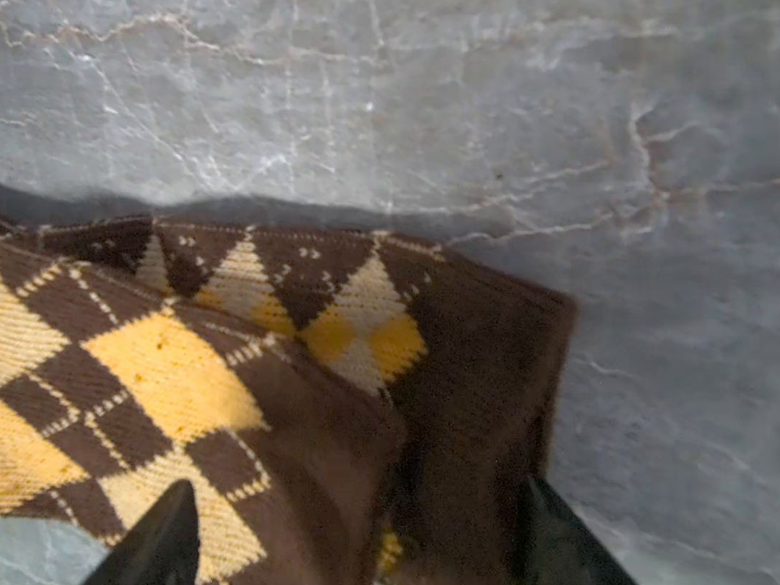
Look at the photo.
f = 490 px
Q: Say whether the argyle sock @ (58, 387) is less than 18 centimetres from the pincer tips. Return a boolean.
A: true
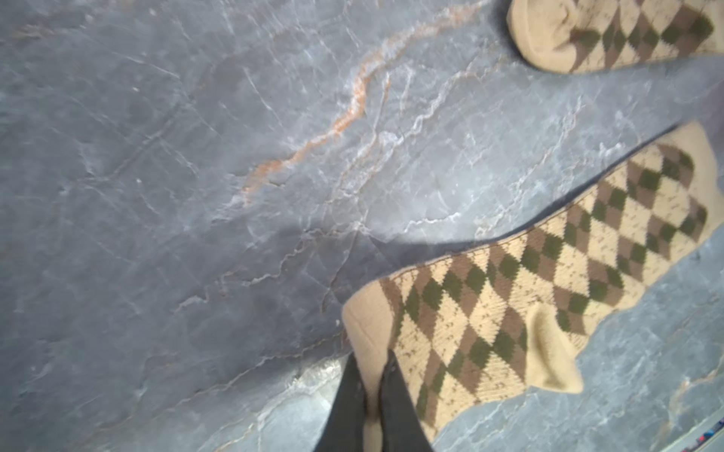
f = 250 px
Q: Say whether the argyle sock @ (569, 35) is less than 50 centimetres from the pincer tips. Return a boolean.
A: true
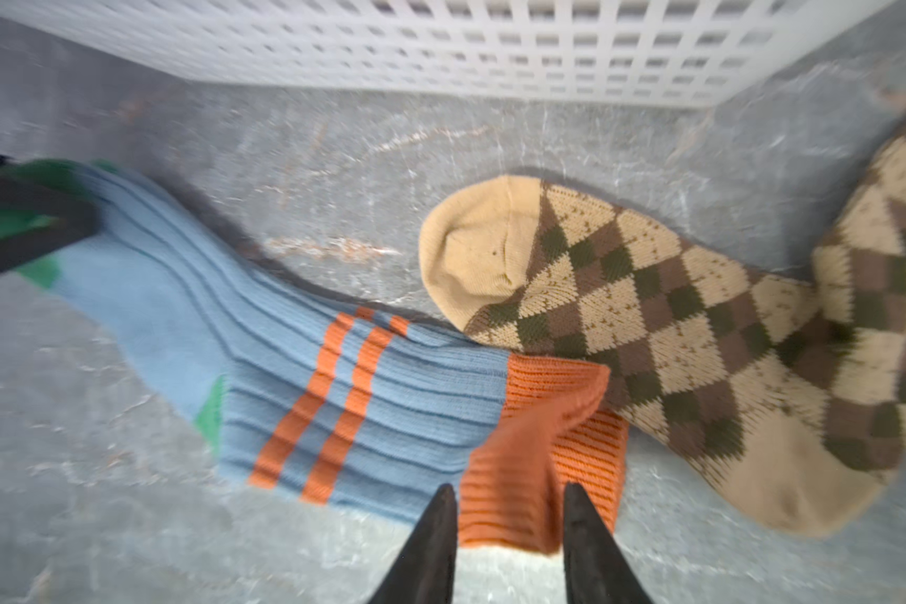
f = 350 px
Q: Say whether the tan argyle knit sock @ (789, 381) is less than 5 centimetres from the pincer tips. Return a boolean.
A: false
